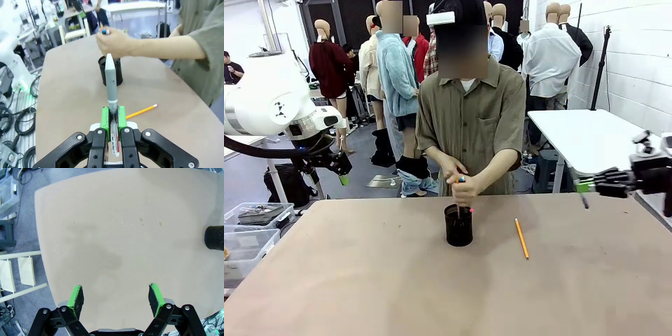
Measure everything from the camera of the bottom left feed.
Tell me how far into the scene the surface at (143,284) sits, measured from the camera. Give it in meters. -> 0.365 m
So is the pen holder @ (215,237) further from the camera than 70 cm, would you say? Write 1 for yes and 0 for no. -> 0
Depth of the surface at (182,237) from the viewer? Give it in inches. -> 13.5 in
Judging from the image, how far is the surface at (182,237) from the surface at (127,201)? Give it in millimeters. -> 197 mm
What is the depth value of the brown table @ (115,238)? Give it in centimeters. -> 34.8 cm
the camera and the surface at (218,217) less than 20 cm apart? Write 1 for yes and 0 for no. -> 0
